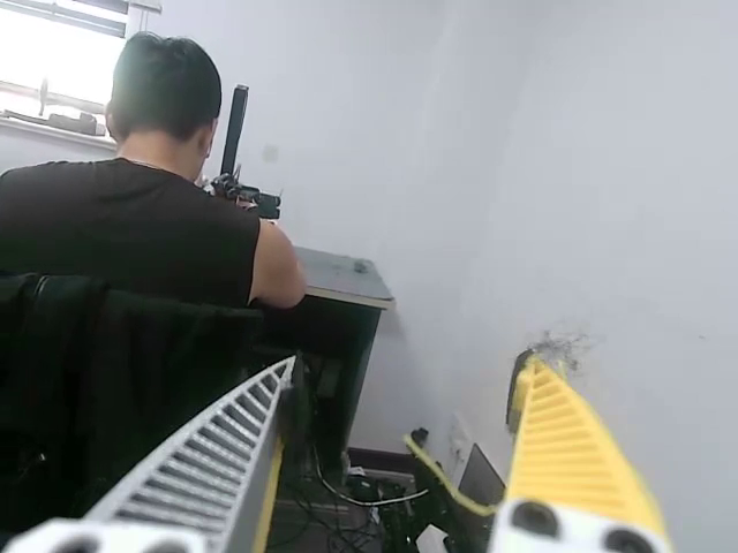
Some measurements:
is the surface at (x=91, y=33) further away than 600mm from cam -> Yes
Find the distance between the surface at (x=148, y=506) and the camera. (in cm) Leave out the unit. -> 8.1
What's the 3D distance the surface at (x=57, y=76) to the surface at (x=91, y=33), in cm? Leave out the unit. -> 15.1
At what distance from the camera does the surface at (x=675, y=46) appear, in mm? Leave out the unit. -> 996
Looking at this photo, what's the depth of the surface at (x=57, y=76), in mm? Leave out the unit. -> 1434
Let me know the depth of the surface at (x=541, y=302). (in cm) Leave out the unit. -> 134.3
